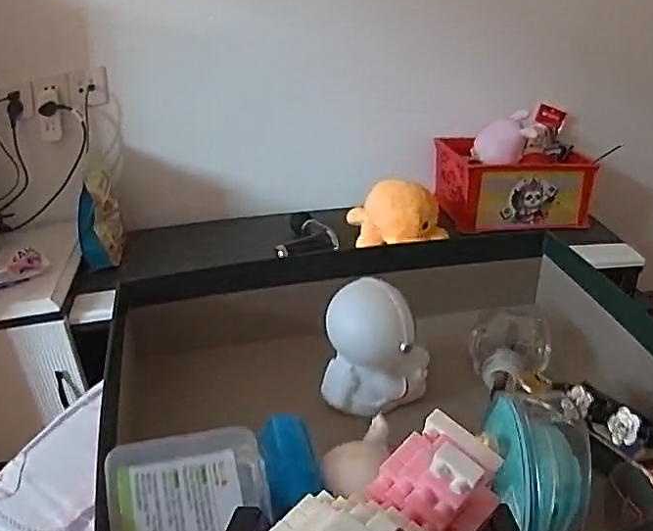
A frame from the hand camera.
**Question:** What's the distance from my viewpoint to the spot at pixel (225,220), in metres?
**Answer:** 1.365 metres

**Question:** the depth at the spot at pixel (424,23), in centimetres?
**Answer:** 127.0 centimetres

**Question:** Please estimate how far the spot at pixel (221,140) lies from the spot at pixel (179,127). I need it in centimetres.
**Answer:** 9.8 centimetres

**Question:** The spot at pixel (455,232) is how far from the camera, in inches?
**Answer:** 50.1 inches

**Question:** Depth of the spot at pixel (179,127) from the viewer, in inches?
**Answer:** 50.2 inches

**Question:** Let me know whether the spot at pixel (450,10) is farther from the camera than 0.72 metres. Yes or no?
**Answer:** yes

